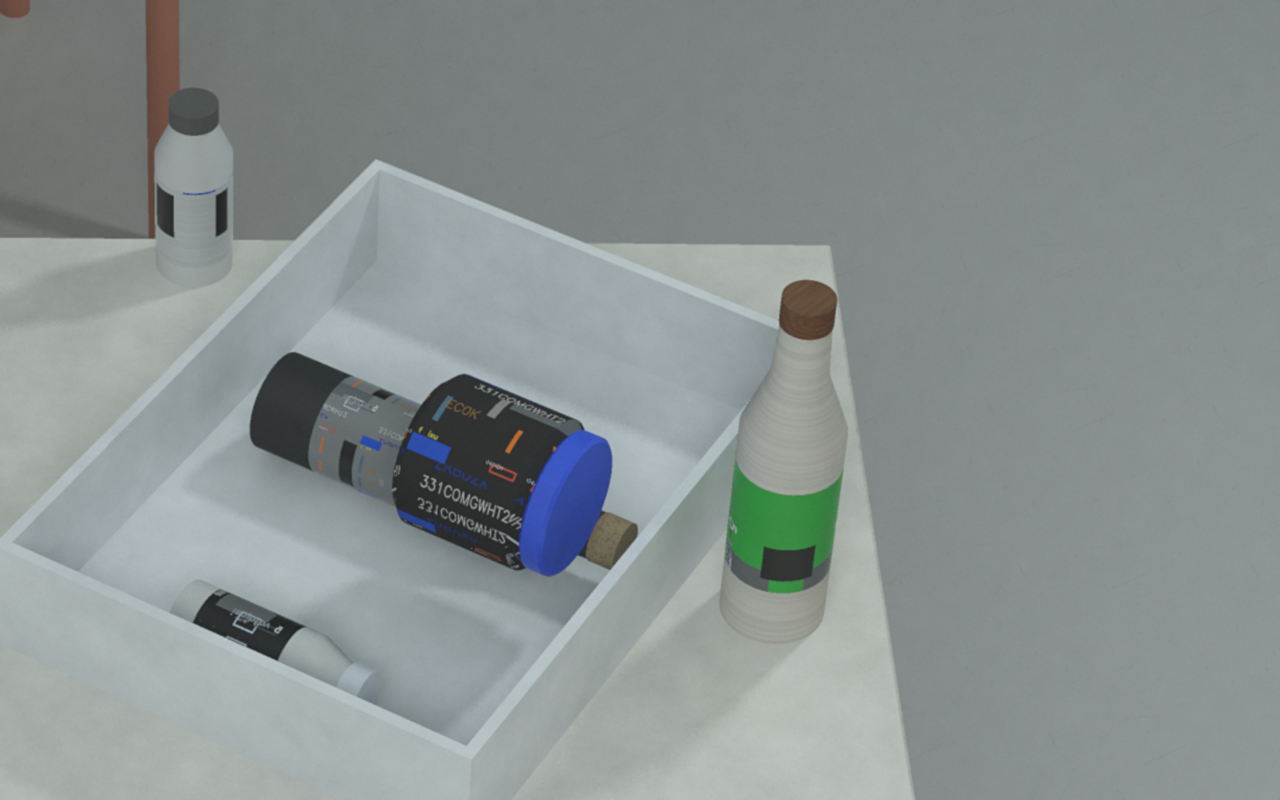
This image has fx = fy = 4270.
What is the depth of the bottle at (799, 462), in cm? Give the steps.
Actual size ≈ 6.0 cm
Edge pixels: (735, 455), (843, 468)
Apparent size = √((843 - 735)² + (468 - 455)²) = 109 px
Depth = focal length · actual size / apparent size = 4270 · 6.0 / 109 = 235.0 cm
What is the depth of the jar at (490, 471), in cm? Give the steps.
Actual size ≈ 12.1 cm
Edge pixels: (405, 435), (598, 517)
Apparent size = √((598 - 405)² + (517 - 435)²) = 210 px
Depth = focal length · actual size / apparent size = 4270 · 12.1 / 210 = 246.0 cm
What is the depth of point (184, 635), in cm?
227.9
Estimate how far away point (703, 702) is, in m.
2.367
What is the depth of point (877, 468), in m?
3.579
